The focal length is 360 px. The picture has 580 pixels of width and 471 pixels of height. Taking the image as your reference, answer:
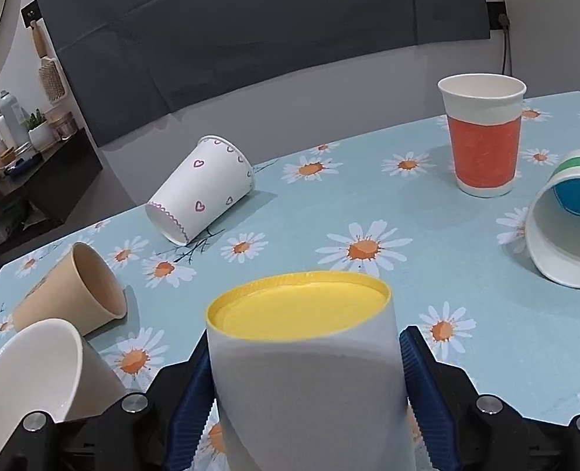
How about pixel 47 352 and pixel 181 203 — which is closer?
pixel 47 352

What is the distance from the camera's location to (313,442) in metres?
0.081

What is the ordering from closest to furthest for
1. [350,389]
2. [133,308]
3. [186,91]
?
1. [350,389]
2. [133,308]
3. [186,91]

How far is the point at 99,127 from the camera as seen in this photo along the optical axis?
2.806ft

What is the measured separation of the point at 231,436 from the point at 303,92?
89.5cm

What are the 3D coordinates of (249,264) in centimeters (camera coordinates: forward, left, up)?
(28.0, 3.2, -2.2)

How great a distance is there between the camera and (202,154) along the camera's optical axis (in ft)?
1.055

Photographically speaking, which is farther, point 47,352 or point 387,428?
point 47,352

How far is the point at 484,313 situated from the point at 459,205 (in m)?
0.114

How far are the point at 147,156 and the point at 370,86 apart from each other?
63.1cm

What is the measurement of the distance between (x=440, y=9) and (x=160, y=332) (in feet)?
3.237

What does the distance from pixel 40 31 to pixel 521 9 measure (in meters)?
1.299

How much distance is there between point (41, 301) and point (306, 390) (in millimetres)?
238

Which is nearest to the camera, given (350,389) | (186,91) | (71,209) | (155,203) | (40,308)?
(350,389)

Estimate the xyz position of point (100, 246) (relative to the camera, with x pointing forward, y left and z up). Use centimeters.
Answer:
(38.0, 22.2, -1.1)

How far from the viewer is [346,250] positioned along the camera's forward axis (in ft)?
0.856

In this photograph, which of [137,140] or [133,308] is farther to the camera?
[137,140]

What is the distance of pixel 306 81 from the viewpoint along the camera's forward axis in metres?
0.861

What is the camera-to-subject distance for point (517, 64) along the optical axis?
2.708 feet

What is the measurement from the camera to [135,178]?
95.9 centimetres

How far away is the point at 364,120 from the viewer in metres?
0.940

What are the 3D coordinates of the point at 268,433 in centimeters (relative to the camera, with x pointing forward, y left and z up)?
(8.4, 0.6, -5.1)

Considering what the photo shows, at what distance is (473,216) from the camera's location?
253 mm
